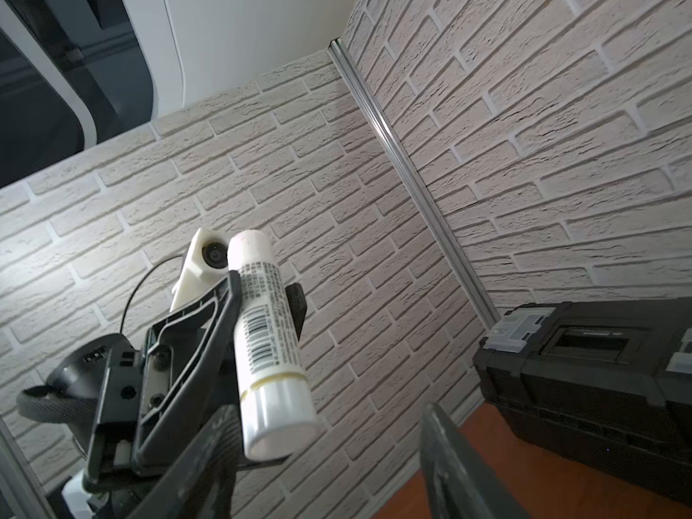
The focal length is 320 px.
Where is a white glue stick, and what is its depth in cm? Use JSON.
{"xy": [279, 415], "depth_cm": 10.8}
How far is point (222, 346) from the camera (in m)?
0.137
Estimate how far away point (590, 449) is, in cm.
47.6
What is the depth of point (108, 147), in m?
0.712
